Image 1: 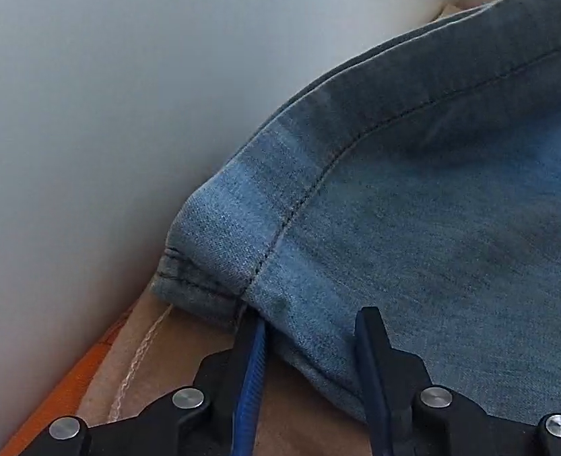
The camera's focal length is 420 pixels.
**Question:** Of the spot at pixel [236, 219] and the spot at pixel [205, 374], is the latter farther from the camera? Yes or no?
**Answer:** no

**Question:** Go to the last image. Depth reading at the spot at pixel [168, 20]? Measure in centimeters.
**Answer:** The z-distance from the camera to the spot at pixel [168, 20] is 10.8 centimeters.

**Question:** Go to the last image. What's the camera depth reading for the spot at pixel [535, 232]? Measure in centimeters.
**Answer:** The distance from the camera to the spot at pixel [535, 232] comes out to 15.2 centimeters.

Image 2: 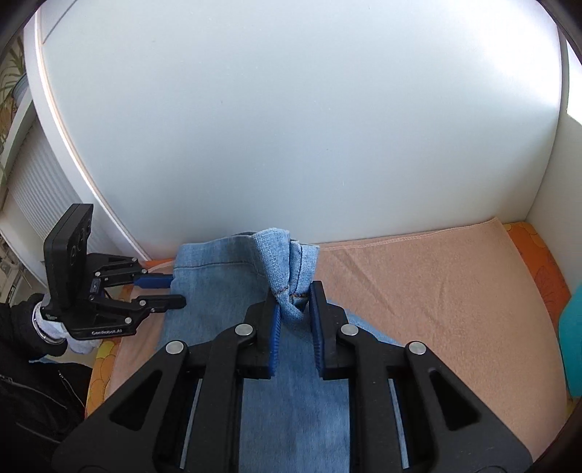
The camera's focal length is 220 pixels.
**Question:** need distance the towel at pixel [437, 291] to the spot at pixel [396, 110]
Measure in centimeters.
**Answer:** The Euclidean distance from the towel at pixel [437, 291] to the spot at pixel [396, 110] measures 15.6 centimeters.

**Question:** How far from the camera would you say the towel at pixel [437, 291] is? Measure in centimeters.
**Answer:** Looking through the camera, the towel at pixel [437, 291] is about 16.5 centimeters away.

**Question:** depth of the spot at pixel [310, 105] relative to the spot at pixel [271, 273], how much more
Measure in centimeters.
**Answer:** The additional distance from the camera to the spot at pixel [310, 105], beyond the spot at pixel [271, 273], is 4.7 centimeters.

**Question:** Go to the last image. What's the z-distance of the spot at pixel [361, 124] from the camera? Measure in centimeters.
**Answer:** From the lens, the spot at pixel [361, 124] is about 16.0 centimeters away.

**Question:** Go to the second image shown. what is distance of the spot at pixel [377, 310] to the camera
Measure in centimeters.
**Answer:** Judging by eye, the spot at pixel [377, 310] is 16.7 centimeters from the camera.

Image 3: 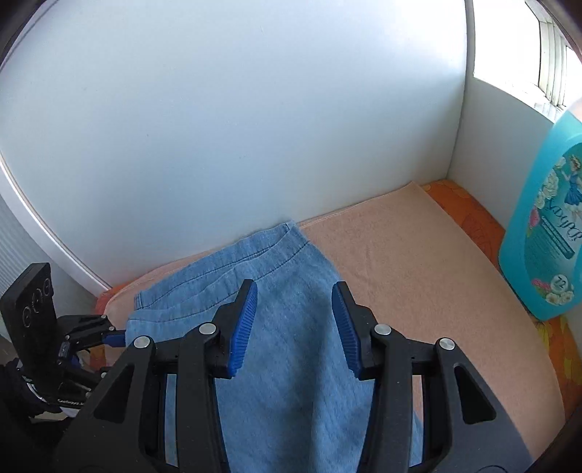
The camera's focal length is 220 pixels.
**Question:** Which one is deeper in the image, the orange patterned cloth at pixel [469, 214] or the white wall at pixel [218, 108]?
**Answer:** Looking at the white wall at pixel [218, 108] and the orange patterned cloth at pixel [469, 214], the one further back is the orange patterned cloth.

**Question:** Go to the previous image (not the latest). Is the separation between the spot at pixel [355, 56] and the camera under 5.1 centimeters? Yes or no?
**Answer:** no

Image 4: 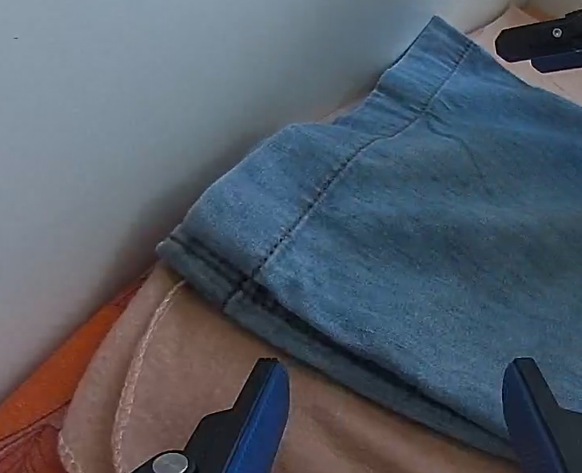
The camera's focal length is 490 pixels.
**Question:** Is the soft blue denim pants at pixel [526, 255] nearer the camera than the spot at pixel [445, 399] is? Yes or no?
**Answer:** no

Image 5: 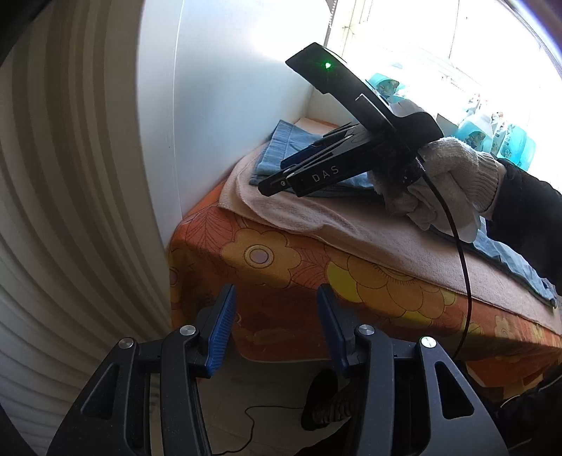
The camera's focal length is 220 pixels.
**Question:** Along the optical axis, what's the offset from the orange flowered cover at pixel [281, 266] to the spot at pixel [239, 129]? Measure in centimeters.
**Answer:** The spot at pixel [239, 129] sits deeper in the scene than the orange flowered cover at pixel [281, 266], by 6.4 centimeters.

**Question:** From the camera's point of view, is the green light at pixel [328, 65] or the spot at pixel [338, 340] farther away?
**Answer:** Of the spot at pixel [338, 340] and the green light at pixel [328, 65], the more distant from the viewpoint is the green light at pixel [328, 65].

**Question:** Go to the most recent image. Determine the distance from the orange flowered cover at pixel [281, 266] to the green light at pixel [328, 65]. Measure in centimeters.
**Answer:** The segment joining the orange flowered cover at pixel [281, 266] and the green light at pixel [328, 65] has a length of 16.9 centimeters.

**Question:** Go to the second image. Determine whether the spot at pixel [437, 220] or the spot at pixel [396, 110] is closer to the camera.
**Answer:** Between the spot at pixel [437, 220] and the spot at pixel [396, 110], the one closer to the camera is the spot at pixel [396, 110].

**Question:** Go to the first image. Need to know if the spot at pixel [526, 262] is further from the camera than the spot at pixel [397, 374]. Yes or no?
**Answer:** yes

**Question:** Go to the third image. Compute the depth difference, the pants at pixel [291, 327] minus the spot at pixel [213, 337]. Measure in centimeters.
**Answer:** The depth gap between the spot at pixel [213, 337] and the farther pants at pixel [291, 327] is 11.3 centimeters.

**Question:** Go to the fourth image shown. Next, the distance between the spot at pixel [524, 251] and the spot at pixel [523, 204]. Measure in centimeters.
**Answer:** As the crow flies, the spot at pixel [524, 251] to the spot at pixel [523, 204] is 2.7 centimeters.

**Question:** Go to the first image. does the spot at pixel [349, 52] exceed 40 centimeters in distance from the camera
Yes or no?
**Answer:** no

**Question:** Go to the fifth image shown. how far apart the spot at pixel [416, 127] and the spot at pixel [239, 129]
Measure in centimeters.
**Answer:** Straight-line distance, the spot at pixel [416, 127] to the spot at pixel [239, 129]: 19.5 centimeters.

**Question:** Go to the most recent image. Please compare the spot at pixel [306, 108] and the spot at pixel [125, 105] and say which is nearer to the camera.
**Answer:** The nearer to the camera, of the spot at pixel [306, 108] and the spot at pixel [125, 105], is the spot at pixel [125, 105].

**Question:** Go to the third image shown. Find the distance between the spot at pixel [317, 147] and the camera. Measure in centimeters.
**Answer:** The range from the camera to the spot at pixel [317, 147] is 21.2 centimeters.

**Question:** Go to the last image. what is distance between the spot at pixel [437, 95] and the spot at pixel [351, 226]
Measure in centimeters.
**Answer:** Going straight from the spot at pixel [437, 95] to the spot at pixel [351, 226] covers 70.0 centimeters.

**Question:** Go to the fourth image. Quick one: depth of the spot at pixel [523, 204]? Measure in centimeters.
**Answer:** The image puts the spot at pixel [523, 204] at a depth of 18.0 centimeters.

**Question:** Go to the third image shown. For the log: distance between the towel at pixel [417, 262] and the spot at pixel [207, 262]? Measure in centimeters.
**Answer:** Taking depth into account, the towel at pixel [417, 262] and the spot at pixel [207, 262] are 23.3 centimeters apart.

